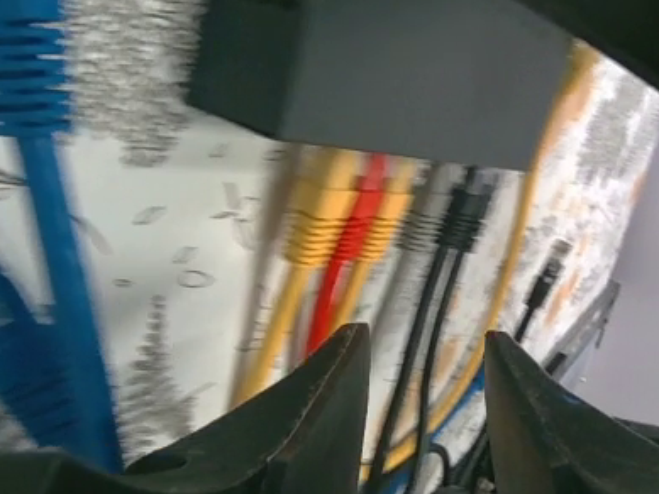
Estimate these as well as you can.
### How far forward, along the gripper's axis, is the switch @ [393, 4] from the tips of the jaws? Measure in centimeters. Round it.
5 cm

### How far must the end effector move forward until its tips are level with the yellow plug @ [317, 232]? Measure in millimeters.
28 mm

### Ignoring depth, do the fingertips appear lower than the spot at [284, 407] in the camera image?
no

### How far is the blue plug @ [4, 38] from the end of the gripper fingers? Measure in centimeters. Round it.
10 cm

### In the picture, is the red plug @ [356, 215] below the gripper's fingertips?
no

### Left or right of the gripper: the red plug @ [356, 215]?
left

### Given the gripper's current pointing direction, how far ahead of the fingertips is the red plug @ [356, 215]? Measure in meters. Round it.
0.04 m

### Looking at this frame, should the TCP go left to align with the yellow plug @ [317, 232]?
yes

